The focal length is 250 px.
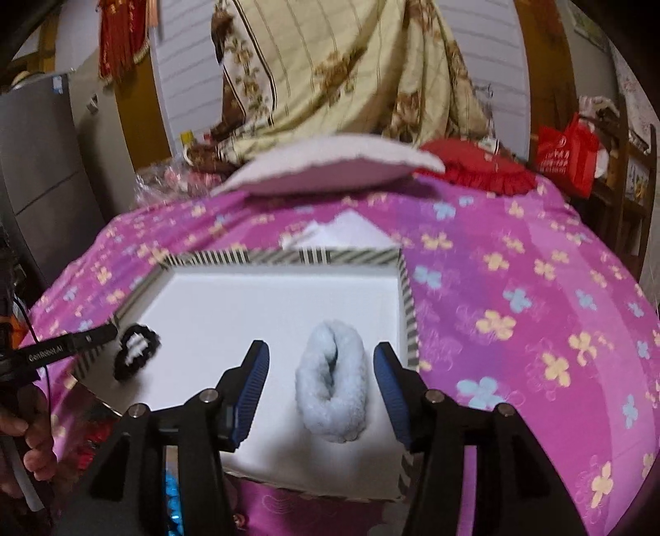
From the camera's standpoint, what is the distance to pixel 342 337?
16.9 cm

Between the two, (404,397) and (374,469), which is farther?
(374,469)

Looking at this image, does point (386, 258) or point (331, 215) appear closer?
point (386, 258)

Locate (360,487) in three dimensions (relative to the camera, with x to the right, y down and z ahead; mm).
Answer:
(27, 131, 119)

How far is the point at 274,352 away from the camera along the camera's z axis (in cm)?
21.7

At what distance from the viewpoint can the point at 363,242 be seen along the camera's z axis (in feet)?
1.10

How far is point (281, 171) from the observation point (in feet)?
1.35

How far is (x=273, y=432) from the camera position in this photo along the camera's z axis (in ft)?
0.52

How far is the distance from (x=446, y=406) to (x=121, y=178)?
184.0 cm

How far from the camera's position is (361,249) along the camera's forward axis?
0.857 ft

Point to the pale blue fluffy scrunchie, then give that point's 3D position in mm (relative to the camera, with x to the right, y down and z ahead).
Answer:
(332, 383), at (8, 61, 144)

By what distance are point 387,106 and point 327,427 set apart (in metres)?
0.92

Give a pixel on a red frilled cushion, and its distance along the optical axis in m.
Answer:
(474,169), 0.449 m

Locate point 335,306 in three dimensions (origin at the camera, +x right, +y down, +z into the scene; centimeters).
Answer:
(1.7, 2.5, 25.1)

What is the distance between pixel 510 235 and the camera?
1.020 feet

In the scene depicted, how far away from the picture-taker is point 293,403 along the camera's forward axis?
0.578ft

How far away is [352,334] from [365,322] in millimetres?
63

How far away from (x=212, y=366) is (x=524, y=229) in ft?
1.63

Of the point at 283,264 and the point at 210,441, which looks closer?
the point at 210,441

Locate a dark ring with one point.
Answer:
[136,356]
